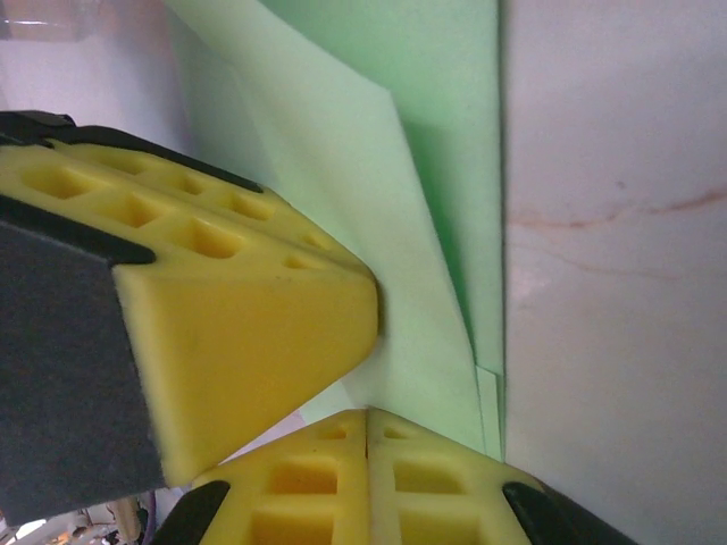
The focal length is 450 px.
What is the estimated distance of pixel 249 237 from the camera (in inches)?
2.81

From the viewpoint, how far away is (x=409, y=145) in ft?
0.208

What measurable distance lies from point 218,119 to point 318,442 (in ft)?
0.252

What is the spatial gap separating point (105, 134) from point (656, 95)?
0.315ft

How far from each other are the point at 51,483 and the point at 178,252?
0.041 metres

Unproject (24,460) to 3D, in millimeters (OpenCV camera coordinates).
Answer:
(-49, 27, 64)

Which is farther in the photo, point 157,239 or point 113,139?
point 113,139

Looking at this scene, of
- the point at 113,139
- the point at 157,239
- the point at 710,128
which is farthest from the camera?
the point at 113,139

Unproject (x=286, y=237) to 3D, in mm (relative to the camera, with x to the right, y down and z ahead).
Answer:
(-13, -6, 79)

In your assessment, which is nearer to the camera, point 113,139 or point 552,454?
point 552,454

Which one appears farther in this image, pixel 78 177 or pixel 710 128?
pixel 78 177

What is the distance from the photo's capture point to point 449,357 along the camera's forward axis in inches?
2.73

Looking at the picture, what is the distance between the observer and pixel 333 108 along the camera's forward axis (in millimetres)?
70

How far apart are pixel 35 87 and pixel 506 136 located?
36.9 centimetres

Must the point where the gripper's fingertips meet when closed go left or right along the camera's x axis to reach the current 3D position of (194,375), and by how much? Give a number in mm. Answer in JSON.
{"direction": "left", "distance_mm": 24}

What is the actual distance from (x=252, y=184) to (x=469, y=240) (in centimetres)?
5.5

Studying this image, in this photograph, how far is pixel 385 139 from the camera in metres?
0.064

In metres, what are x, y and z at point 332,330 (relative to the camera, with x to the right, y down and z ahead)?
(-0.005, 0.009, 0.073)

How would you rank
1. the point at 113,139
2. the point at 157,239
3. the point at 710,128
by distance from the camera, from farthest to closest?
the point at 113,139 > the point at 157,239 > the point at 710,128

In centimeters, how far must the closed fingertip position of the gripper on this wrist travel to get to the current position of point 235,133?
7.2

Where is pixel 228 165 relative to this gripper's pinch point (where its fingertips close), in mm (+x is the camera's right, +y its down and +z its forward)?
(-34, -60, 16)

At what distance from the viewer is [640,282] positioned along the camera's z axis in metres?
0.046

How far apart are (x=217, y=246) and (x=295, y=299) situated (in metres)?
0.017

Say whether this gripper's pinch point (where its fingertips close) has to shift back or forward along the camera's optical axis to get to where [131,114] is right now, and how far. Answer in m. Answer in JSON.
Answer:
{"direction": "forward", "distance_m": 0.064}

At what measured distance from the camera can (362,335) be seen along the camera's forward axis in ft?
0.253

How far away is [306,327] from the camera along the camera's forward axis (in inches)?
2.71

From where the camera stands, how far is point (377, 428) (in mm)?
81
